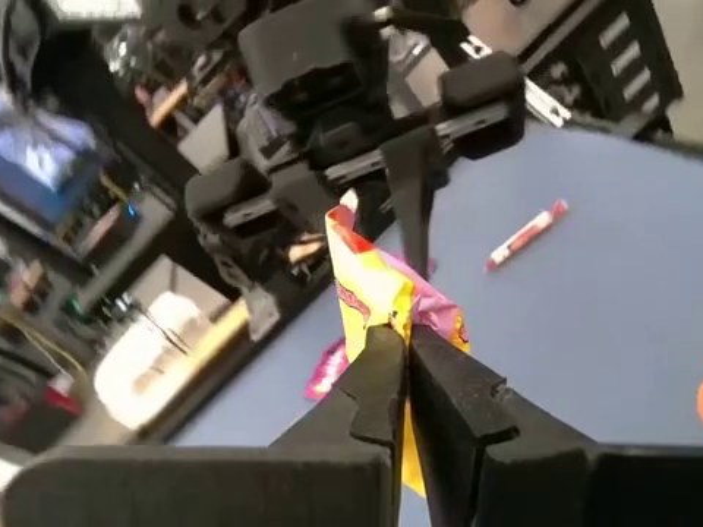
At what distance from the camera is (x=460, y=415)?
0.217ft

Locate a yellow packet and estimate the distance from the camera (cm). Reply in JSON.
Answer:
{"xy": [369, 299], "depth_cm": 11.5}

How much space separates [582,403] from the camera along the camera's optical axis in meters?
0.310

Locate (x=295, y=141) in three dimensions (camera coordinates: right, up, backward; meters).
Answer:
(-0.029, 0.064, -0.251)

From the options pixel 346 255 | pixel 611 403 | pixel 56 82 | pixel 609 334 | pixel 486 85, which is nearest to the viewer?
pixel 346 255

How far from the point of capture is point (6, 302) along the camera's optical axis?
158.05 inches

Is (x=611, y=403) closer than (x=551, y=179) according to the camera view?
Yes

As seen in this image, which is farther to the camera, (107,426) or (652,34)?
(107,426)

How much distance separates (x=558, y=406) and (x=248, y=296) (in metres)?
0.517

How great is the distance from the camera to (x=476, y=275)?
45.4 cm

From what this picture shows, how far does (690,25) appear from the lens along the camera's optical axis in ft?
5.267

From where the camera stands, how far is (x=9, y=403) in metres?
3.783

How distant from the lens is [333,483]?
0.116 feet

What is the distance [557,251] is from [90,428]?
3.931 m

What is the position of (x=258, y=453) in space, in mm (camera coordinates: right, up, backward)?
(-7, -14, -35)

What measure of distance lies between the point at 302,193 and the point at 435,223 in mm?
332

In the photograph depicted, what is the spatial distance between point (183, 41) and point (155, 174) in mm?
239

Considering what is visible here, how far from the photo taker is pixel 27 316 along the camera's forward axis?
13.362 ft
